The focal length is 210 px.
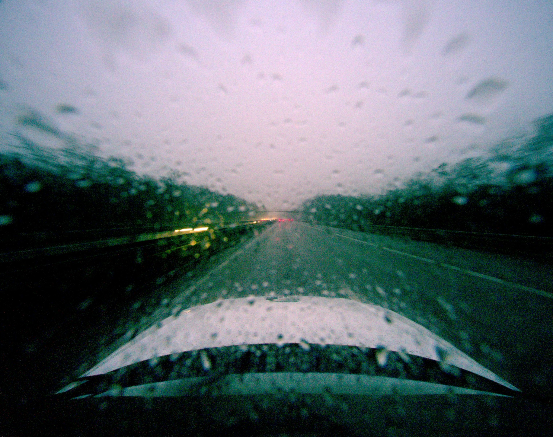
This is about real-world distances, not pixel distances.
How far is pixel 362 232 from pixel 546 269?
17.4 meters

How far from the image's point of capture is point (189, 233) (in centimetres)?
1874

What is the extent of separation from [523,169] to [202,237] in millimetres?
51537

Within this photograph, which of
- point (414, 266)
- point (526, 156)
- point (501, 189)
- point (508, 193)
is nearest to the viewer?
point (414, 266)

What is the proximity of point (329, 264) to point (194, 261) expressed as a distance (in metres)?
4.61

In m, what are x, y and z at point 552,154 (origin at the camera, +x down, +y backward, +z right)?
(-8.84, -29.51, 38.74)

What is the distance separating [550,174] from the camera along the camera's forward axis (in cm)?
3219

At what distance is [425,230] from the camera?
14001 millimetres

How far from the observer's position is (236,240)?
43.8ft

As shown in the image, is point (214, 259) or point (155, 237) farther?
point (214, 259)

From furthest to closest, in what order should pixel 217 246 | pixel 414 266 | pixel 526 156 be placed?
pixel 526 156 > pixel 217 246 > pixel 414 266

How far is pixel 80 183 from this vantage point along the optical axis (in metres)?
36.4

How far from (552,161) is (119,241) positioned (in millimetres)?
49609

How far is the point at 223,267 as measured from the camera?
6.80 m

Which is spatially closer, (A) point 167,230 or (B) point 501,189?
(A) point 167,230

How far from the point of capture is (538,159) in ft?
100

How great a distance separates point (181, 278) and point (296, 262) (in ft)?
12.1

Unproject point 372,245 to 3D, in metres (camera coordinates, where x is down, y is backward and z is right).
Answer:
(1.55, -11.70, 5.19)

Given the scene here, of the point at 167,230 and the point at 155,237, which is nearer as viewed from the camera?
the point at 155,237

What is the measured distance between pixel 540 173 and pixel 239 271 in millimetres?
51663

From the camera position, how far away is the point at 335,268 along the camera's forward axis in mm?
6337

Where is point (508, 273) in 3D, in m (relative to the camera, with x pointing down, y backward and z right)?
(1.47, -5.49, 6.06)

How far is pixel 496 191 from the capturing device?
3004 centimetres
